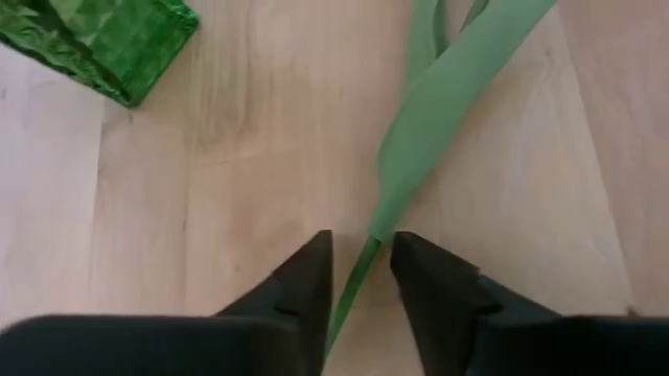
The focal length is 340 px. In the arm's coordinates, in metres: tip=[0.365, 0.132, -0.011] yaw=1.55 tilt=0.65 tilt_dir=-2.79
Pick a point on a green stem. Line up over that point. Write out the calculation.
Green stem: pixel (350, 287)
Spot straight below the gripper: (368, 250)
Offset right in the image: about -0.005 m
Offset up in the image: about -0.011 m
Image right, in the arm's axes = (cos(yaw), sin(yaw)) = (cos(1.55), sin(1.55)) = (0.021, 1.000)
Image up, in the arm's axes = (-sin(yaw), cos(yaw)) = (-1.000, 0.021)
Move = offset right * image right + offset up * image up = -0.005 * (0.021, 1.000) + (-0.011) * (-1.000, 0.021) = (0.011, -0.005) m
New position = tip + move = (0.365, 0.132) + (0.011, -0.005) = (0.376, 0.127) m
Distance to move = sqrt(0.011^2 + (-0.005)^2) = 0.012 m
Lined up already (within 0.02 m)? 0.012 < 0.02, so yes
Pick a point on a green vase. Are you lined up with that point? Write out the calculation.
Green vase: pixel (99, 42)
Spot straight below the gripper: (368, 250)
Offset right in the image: about -0.096 m
Offset up in the image: about 0.078 m
Image right, in the arm's axes = (cos(yaw), sin(yaw)) = (cos(1.55), sin(1.55)) = (0.021, 1.000)
Image up, in the arm's axes = (-sin(yaw), cos(yaw)) = (-1.000, 0.021)
Move = offset right * image right + offset up * image up = -0.096 * (0.021, 1.000) + 0.078 * (-1.000, 0.021) = (-0.080, -0.094) m
New position = tip + move = (0.365, 0.132) + (-0.080, -0.094) = (0.285, 0.038) m
Distance to move = sqrt((-0.080)^2 + (-0.094)^2) = 0.123 m
Lined up (within 0.02 m)? 0.123 >= 0.02, so no
